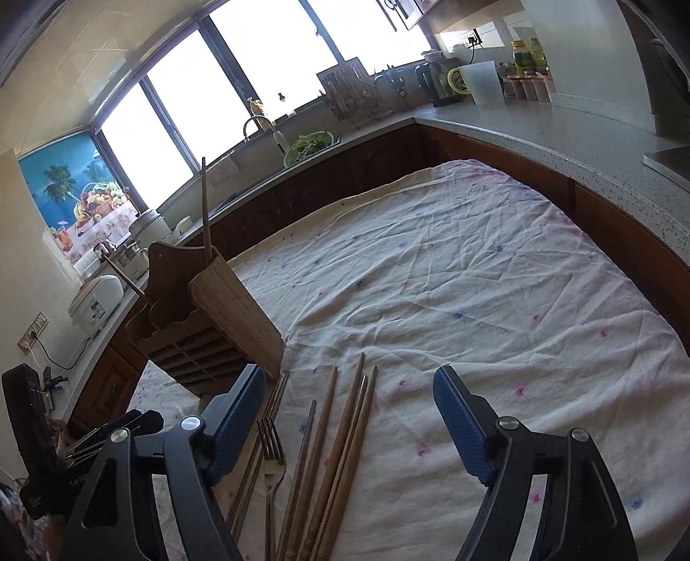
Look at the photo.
Question: From the camera, how far is the surface at 291,65? Round it. Tell me briefly.
Answer: Approximately 138 cm.

Question: what is distance of the surface at 172,420 to the camera
Round it. Tell me briefly.
Answer: Somewhere near 29 cm.

Question: Along the viewing direction, how far away is the surface at 535,378? Round it. Tell me briefly.
Answer: Maybe 15 cm.

Question: Depth order question: does the surface at 271,359 come after the surface at 541,315 going away from the camera? (yes/no)
Answer: Yes

Question: Please tell me the depth of the surface at 194,412 as seen from the camera. Round it. Tell me briefly.
Answer: Somewhere near 28 cm.

Question: Tell me if the surface at 346,132 is beyond 310 cm from the camera. (yes/no)
Answer: No

